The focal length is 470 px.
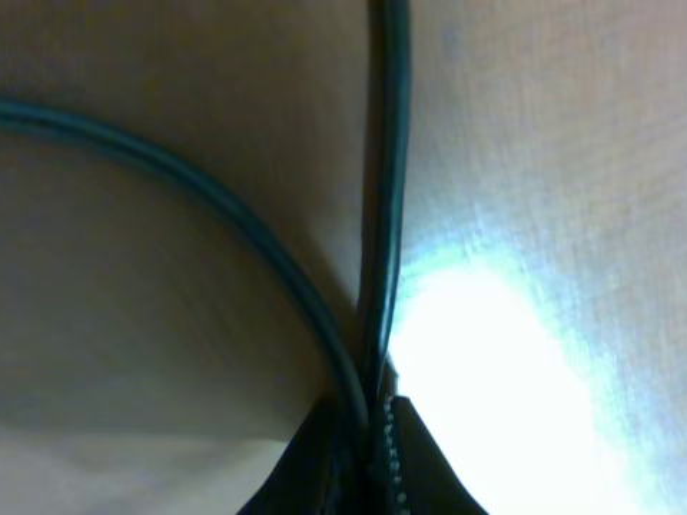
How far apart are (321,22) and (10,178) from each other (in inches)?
2.09

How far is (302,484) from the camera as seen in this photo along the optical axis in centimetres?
6.1

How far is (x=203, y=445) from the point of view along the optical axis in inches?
3.72

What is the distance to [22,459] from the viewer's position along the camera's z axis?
0.299 ft

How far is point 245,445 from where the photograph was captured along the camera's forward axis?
9.6 cm

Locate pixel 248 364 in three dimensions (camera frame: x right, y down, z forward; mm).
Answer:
(-18, 20, 89)

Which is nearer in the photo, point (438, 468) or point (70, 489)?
point (438, 468)

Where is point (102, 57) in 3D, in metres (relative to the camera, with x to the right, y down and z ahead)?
(-0.035, -0.029, 0.070)

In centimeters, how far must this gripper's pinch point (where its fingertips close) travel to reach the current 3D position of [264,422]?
1.9

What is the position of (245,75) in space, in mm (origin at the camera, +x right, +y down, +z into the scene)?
(-15, -28, 72)

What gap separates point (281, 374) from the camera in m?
0.090

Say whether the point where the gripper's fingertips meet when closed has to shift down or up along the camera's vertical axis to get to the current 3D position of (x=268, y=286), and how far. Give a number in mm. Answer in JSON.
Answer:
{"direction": "up", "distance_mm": 29}

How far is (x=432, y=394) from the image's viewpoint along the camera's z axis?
0.097 metres

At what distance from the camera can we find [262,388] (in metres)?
0.091

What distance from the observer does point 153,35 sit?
0.227 ft

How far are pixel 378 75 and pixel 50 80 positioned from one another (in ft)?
0.161

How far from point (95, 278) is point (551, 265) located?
0.084 meters

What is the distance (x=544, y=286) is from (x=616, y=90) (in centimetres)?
3.8

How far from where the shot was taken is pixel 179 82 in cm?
7.2

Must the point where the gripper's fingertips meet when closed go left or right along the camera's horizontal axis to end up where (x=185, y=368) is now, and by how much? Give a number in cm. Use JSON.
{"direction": "left", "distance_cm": 3.3}

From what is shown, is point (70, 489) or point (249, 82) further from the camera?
point (70, 489)

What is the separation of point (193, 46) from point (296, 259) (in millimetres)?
37

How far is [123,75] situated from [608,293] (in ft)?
0.319

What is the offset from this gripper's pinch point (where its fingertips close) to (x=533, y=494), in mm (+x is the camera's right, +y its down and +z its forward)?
(43, 24, 16)

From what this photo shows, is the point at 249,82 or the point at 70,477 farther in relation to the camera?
the point at 70,477
